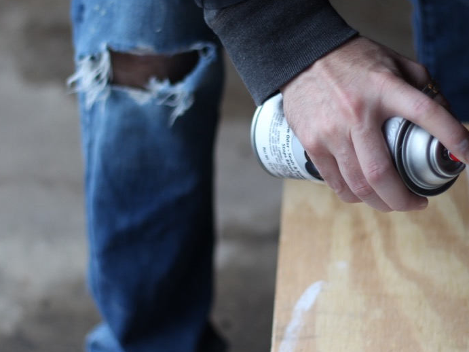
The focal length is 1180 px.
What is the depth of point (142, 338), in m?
1.286
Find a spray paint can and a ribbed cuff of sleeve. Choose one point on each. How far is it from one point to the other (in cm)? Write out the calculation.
Spray paint can: at (399, 140), depth ≈ 91.7 cm
Ribbed cuff of sleeve: at (278, 32), depth ≈ 97.4 cm
Offset in the image plane ≈ 12.8 cm
Depth offset = 97.4 − 91.7 = 5.7 cm
Total distance = √(offset in the image plane² + depth offset²) = √(12.8² + 5.7²) = 14.0 cm
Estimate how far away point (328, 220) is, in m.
1.153
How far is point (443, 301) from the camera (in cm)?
106.7
